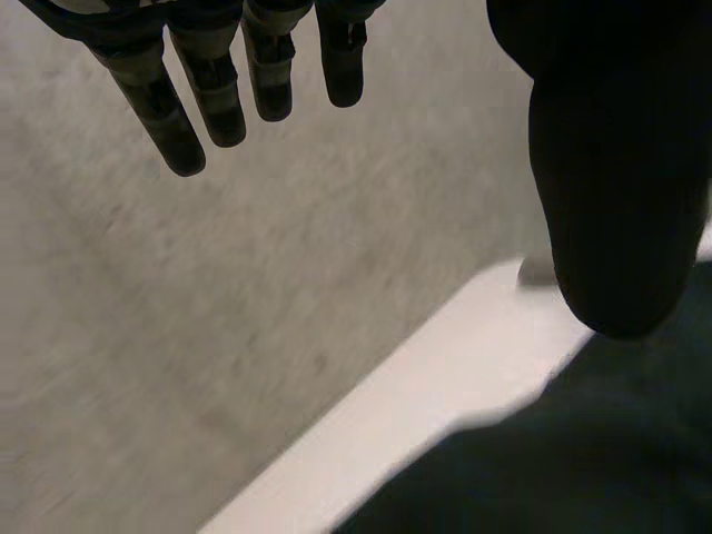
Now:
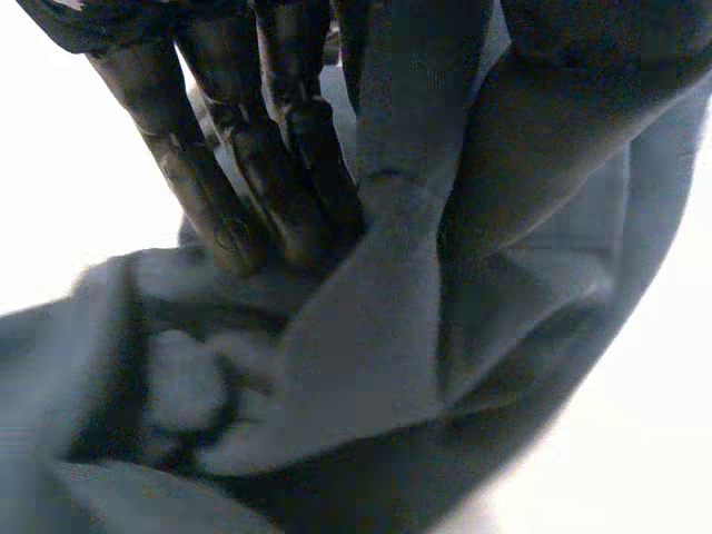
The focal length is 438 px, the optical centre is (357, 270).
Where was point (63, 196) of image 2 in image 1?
[315, 294]
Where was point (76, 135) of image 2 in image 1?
[328, 242]
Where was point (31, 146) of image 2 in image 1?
[298, 251]
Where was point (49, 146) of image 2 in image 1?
[309, 251]
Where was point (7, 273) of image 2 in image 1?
[270, 359]
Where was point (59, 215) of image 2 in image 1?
[310, 311]
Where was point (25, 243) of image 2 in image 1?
[284, 334]
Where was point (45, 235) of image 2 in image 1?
[298, 328]
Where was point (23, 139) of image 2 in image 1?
[293, 246]
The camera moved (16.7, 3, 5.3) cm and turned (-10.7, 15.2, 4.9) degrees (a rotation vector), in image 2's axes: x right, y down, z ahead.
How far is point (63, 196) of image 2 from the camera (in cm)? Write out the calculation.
Match in image 1: (315, 294)
Lens distortion: small
Without the rotation = (315, 294) rotated by (10.7, -15.2, -4.9) degrees = (190, 219)
Disparity in x = 190 - 63 = 127 px
Pixels from centre = 190 - 357 = -167 px
Depth = (focal length * move right - pixels from centre * move ahead) / disparity = (438 * 16.7 - (-167) * 5.3) / 127 = (7314.6 - (-885.1)) / 127 = 8199.7 / 127 = 64.6 cm
